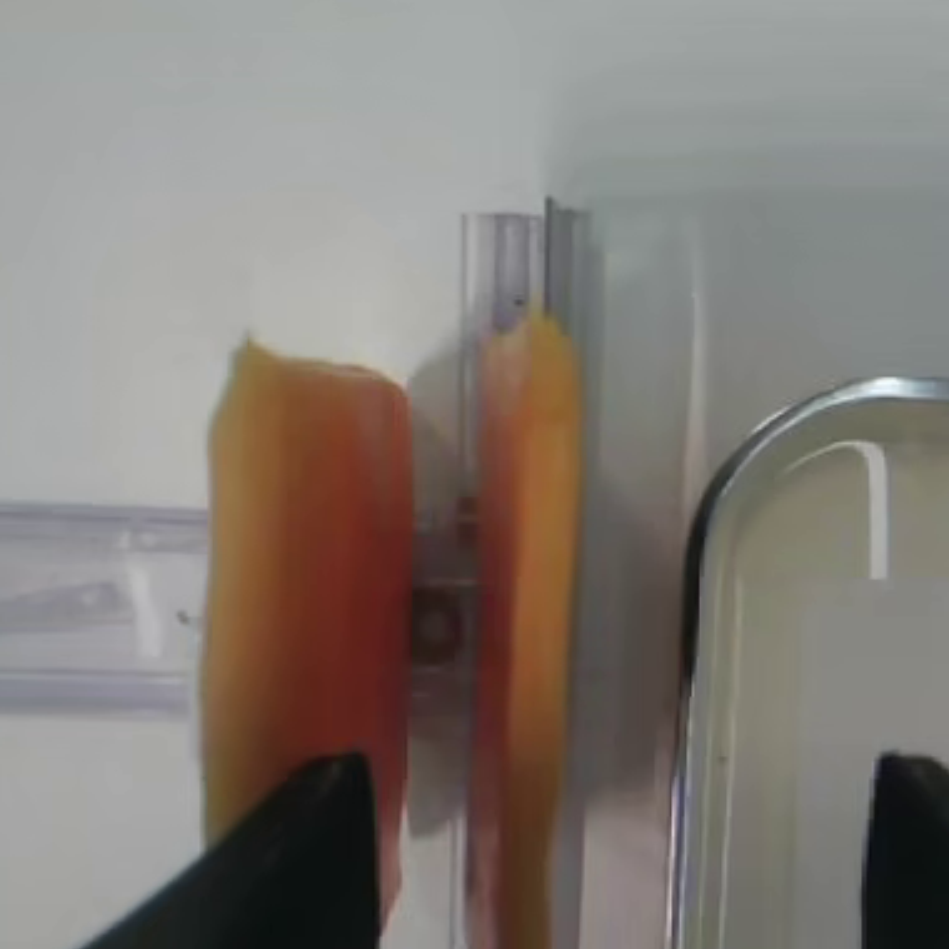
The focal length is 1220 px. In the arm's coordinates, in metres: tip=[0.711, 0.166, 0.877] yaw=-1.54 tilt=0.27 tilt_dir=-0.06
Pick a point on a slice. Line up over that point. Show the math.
Slice: pixel (308, 575)
Where the gripper would land: (604, 636)
Gap right in the image ≈ -0.031 m
Gap up in the image ≈ 0.023 m
Image right, in the arm's axes = (cos(yaw), sin(yaw)) = (cos(-1.54), sin(-1.54)) = (0.031, -1.000)
Image up, in the arm's axes = (-sin(yaw), cos(yaw)) = (1.000, 0.031)
Move = gap right * image right + gap up * image up = -0.031 * (0.031, -1.000) + 0.023 * (1.000, 0.031) = (0.022, 0.032) m
New position = tip + move = (0.711, 0.166) + (0.022, 0.032) = (0.733, 0.198) m
Distance to move = sqrt(0.022^2 + 0.032^2) = 0.039 m
Already lined up (within 0.02 m)? 0.039 >= 0.02, so no
